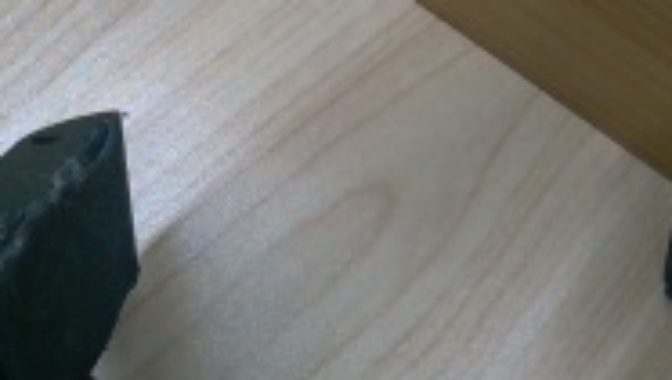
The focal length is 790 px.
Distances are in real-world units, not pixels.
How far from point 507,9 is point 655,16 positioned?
2.2 cm

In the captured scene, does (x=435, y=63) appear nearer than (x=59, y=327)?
No

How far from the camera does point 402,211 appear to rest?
106 millimetres

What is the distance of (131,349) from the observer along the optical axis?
0.323ft

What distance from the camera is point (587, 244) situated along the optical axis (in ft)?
0.340

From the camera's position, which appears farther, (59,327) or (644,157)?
(644,157)

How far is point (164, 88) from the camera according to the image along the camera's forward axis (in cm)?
11.4

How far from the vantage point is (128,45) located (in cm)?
11.7

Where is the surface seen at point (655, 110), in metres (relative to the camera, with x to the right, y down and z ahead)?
(0.041, -0.010, 0.099)

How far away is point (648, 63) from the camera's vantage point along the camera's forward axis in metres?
0.094

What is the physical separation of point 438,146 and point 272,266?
2.9 centimetres

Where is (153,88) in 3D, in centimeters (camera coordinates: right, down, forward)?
(-2.6, -1.5, 11.4)

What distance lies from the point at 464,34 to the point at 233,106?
0.118ft

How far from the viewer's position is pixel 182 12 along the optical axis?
120 mm

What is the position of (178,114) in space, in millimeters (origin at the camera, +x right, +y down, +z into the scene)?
(-22, -11, 112)

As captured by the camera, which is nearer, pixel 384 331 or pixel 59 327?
pixel 59 327

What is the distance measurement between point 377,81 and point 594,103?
0.031m

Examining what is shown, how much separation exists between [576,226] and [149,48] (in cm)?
6.6

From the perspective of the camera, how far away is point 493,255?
0.338 feet

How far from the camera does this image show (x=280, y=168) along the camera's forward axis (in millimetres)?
109
